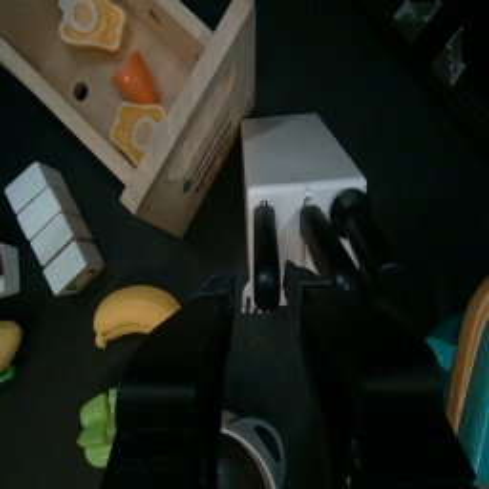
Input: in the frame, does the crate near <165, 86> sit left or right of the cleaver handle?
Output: left
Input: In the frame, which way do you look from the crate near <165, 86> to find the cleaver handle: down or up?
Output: down
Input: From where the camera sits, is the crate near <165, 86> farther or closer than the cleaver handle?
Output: farther
